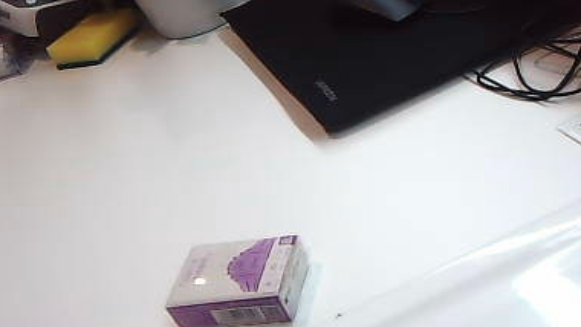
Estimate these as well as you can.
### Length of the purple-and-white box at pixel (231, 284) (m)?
0.080 meters.

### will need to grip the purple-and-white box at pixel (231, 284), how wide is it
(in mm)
56 millimeters.

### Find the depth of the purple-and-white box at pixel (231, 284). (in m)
0.417 meters.

